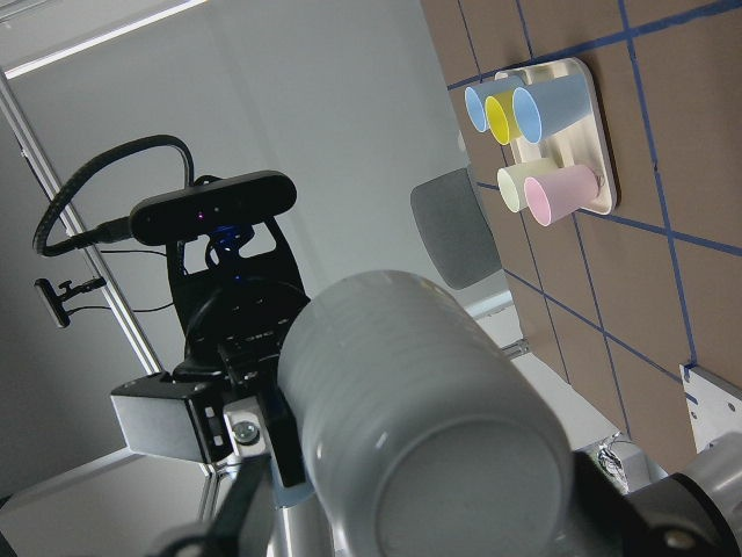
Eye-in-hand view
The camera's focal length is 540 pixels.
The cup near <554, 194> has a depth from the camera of 75.5 cm.
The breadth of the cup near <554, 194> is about 6.3 cm.
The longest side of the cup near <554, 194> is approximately 10.0 cm.
